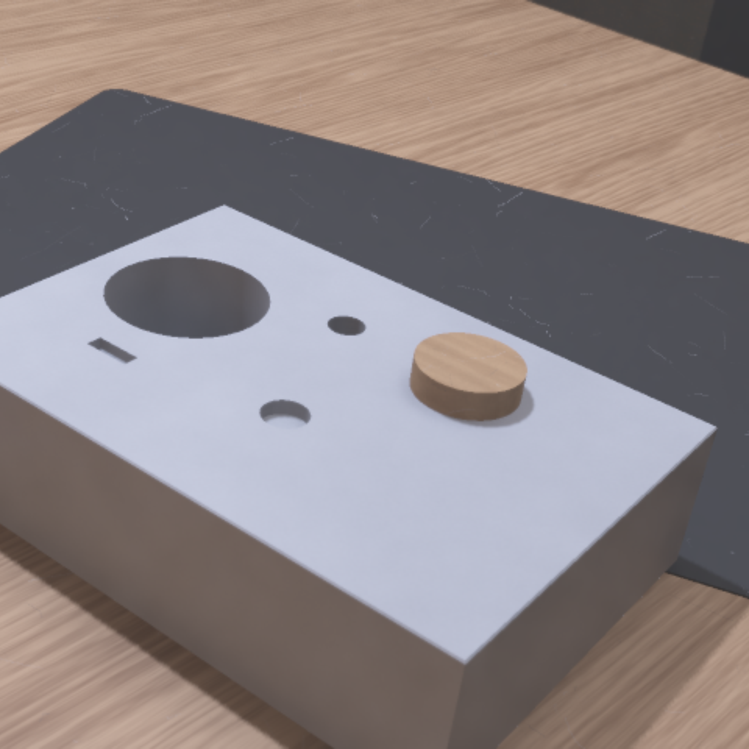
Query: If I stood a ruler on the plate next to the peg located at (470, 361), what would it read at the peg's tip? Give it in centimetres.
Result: 0.9 cm
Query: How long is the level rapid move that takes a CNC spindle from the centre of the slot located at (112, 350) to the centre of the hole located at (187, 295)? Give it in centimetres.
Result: 4.0 cm
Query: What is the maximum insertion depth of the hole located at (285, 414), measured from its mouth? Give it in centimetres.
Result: 0.5 cm
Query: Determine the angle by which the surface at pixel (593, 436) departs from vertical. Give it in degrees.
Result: 90 deg
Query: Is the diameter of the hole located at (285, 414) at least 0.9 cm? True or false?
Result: true
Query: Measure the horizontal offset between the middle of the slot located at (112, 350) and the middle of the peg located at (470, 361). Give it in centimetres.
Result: 10.1 cm
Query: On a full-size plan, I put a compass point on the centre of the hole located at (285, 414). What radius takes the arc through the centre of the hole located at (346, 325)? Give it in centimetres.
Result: 5.4 cm
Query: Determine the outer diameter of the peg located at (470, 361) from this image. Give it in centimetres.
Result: 3.2 cm
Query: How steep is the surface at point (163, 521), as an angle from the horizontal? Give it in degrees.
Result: 90 deg
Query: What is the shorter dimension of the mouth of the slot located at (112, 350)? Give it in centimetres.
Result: 0.5 cm
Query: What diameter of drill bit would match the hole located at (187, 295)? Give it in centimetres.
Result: 5.1 cm
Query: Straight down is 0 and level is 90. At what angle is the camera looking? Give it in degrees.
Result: 59 deg
